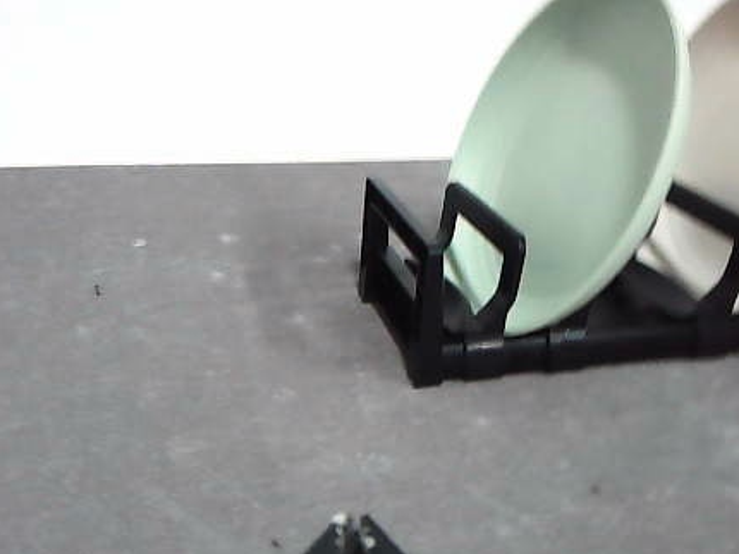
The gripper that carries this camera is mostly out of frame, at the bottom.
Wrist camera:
[request] sideways offset the green plate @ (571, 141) vs gripper
In inches, please.
[reply] Right 5 inches.
[request] sideways offset the black plate rack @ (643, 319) vs gripper
In inches, please.
[reply] Right 7 inches.
[request] tcp to the black plate rack along the approach axis, how far
In inches, please.
[reply] Approx. 14 inches.
[request] Along the approach axis only, how far from the fingertips to the green plate? In inches, please.
[reply] Approx. 14 inches.
[request] From the gripper's perspective, how far above or below its aim is the green plate? In inches, please.
[reply] Up 2 inches.
